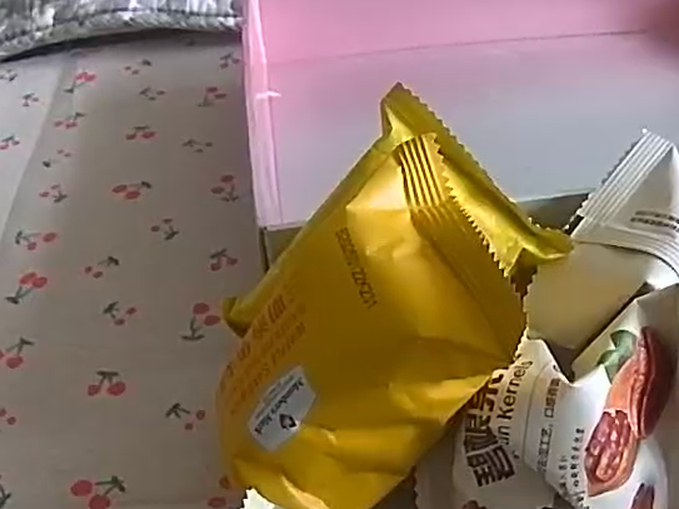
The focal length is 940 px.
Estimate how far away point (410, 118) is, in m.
0.243
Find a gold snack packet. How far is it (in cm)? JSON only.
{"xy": [388, 308], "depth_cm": 19.9}
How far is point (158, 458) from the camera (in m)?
0.282
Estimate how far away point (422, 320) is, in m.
0.196
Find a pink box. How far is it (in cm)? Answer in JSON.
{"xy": [548, 59], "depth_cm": 42.5}
